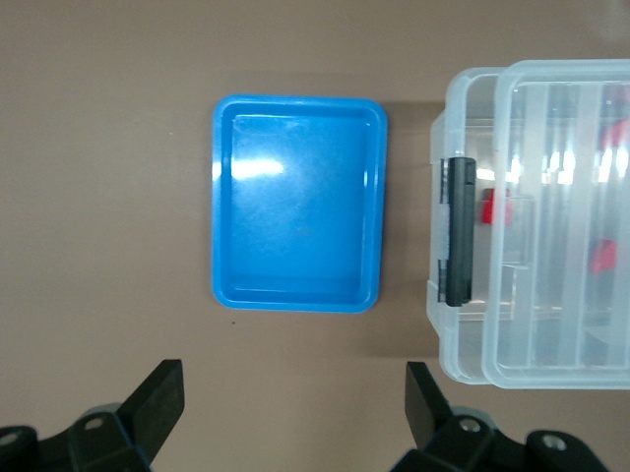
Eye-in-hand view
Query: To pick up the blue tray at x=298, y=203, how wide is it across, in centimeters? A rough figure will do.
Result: Something like 27 centimeters.
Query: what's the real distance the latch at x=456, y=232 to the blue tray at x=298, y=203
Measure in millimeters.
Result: approx 262 millimeters
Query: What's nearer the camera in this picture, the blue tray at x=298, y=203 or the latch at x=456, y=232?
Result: It's the latch.
